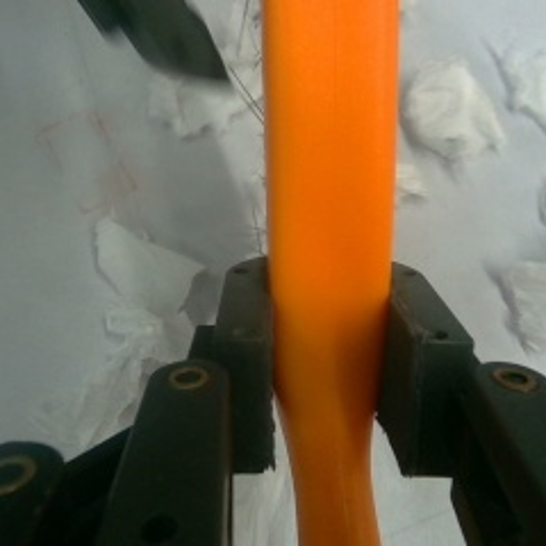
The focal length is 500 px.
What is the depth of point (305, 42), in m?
0.075
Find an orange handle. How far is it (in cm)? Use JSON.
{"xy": [328, 37], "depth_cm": 7.4}
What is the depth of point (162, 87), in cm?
21.7
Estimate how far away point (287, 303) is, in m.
0.087
